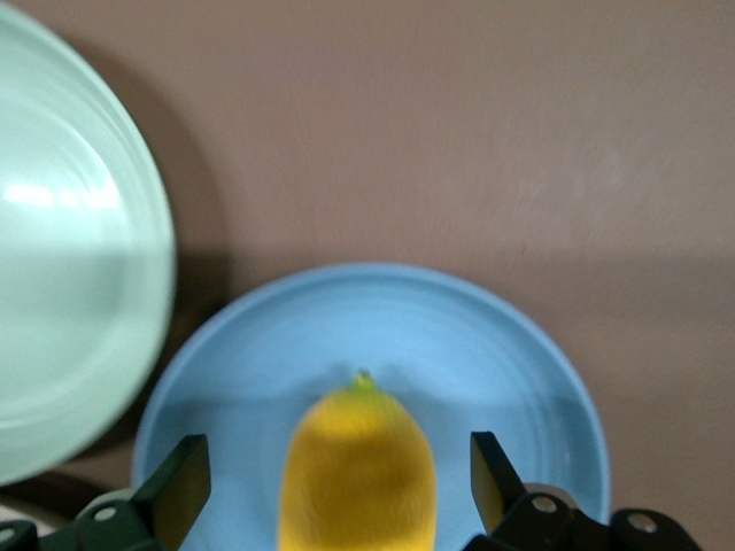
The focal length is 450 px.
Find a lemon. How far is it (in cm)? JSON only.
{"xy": [356, 470], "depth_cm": 15.6}
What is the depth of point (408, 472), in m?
0.162
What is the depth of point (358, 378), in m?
0.197
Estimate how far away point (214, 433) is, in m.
0.199
